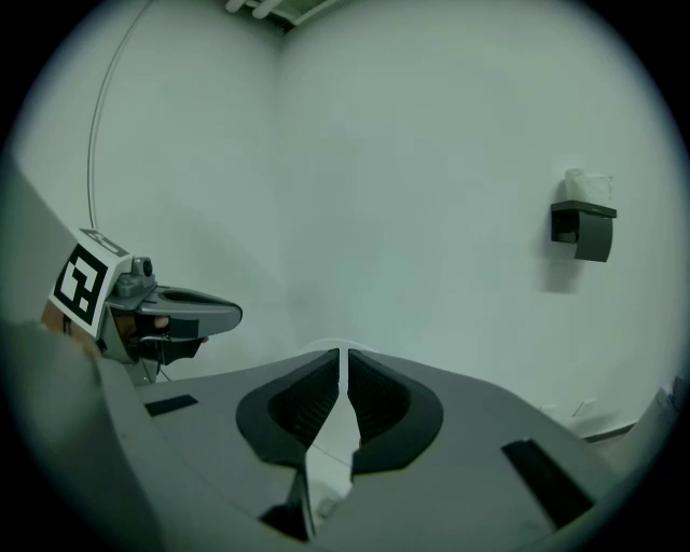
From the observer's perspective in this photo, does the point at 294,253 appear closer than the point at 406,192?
No

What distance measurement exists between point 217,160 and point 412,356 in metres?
1.04

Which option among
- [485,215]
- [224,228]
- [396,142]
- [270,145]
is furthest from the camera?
[270,145]

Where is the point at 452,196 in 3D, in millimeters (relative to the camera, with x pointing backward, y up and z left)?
(-382, 212, -293)

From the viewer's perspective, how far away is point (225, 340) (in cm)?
51.7

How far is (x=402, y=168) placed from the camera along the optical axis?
16.93 inches

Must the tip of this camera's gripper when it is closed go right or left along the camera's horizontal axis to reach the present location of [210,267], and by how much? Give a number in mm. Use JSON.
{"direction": "left", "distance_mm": 468}

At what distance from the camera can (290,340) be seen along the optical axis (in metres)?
0.80

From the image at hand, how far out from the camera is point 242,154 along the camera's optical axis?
1.684 feet

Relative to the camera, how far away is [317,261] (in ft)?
2.20

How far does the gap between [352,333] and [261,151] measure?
35.68 inches

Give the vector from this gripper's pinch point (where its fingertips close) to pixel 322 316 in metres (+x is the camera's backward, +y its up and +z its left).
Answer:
(-0.624, -0.146, 0.101)

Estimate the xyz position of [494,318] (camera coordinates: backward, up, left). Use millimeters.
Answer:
(-380, -136, -443)

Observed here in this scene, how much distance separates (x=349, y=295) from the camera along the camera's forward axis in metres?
0.63

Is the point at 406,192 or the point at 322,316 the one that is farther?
the point at 322,316

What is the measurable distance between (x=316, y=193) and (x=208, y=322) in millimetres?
606

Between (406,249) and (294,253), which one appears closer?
(406,249)

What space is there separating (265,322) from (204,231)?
452 mm

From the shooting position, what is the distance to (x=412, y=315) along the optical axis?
20.52 inches

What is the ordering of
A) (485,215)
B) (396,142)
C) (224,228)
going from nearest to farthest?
(485,215) → (396,142) → (224,228)

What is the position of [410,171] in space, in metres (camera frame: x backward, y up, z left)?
(-0.421, 0.301, -0.190)

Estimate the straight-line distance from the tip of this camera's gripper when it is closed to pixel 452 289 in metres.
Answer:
0.46

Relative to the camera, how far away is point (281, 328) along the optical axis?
29.60 inches

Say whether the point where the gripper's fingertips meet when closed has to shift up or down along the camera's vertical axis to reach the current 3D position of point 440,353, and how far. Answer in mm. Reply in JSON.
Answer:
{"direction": "down", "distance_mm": 227}

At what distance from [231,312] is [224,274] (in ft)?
1.68

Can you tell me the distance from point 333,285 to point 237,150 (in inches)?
27.24

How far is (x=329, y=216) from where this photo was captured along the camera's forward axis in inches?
23.50
